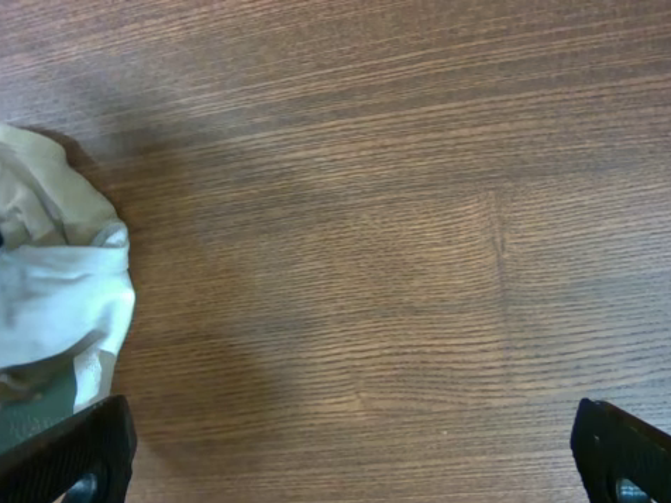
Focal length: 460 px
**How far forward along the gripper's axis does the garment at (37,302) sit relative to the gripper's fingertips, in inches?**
4.3

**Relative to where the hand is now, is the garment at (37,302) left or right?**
left

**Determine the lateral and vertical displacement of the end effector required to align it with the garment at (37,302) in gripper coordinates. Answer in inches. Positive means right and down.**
(-6.0, 1.5)

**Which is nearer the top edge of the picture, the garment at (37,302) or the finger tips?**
the garment at (37,302)

